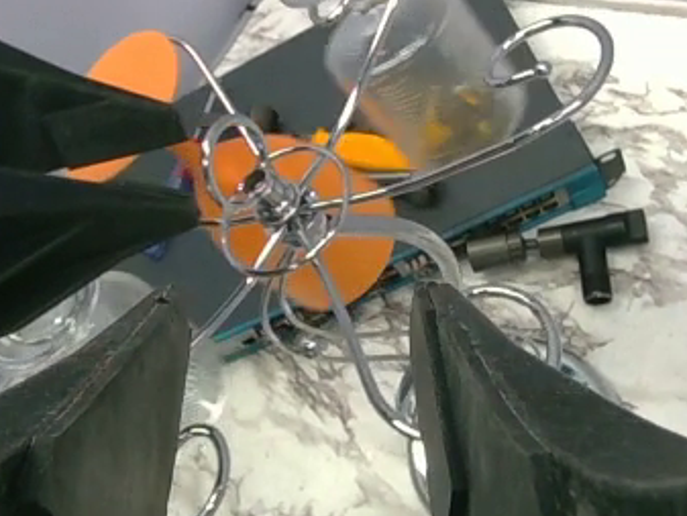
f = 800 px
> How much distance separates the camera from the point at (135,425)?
0.113 meters
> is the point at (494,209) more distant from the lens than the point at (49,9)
nope
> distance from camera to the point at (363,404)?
0.614 meters
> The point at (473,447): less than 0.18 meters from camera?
yep
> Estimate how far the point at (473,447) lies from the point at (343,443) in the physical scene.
0.528 meters
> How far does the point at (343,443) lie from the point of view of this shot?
0.607 meters
